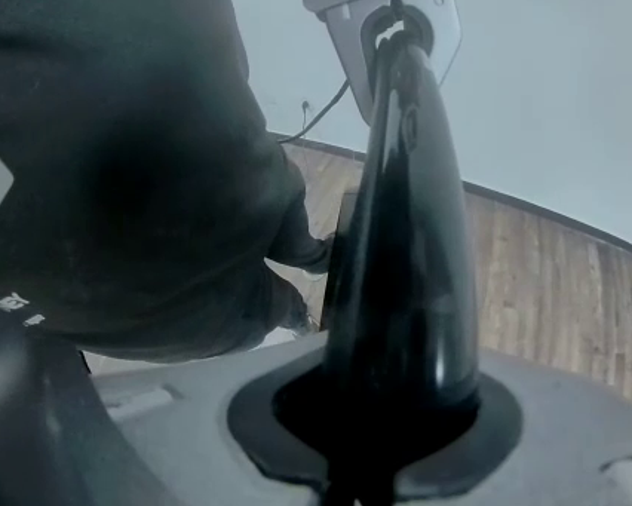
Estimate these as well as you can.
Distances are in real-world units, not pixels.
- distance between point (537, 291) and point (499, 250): 292 mm
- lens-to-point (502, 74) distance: 463 mm
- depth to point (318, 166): 1392 mm
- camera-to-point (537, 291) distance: 741 mm
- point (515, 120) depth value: 569 mm
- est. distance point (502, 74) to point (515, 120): 217 mm
